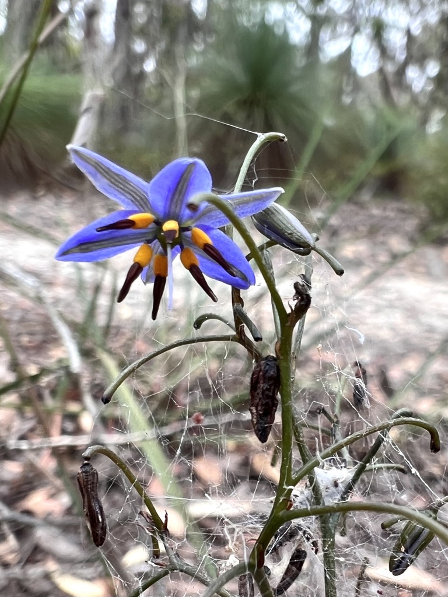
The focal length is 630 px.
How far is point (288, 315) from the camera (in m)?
0.050
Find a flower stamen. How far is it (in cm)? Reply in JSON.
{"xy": [158, 281], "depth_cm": 6.0}
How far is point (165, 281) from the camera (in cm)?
6.0
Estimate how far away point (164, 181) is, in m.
0.057
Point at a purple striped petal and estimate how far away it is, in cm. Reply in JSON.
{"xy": [103, 241], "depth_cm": 6.1}
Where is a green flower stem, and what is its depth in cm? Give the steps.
Pixel: (363, 434)
Opposite edges: (294, 477), (431, 425)
Size in pixels = sqrt((431 - 294)^2 + (477 - 425)^2) = 147 px
Real size: about 1.2 cm
Distance = focal length * real size / size in pixels = 630 * 1.2 / 147 = 5.1 cm
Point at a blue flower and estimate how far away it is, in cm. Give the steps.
Pixel: (163, 224)
Opposite edges: (75, 164), (240, 249)
Size in pixels = sqrt((240 - 75)^2 + (249 - 164)^2) = 186 px
Real size: about 1.7 cm
Distance = focal length * real size / size in pixels = 630 * 1.7 / 186 = 5.8 cm
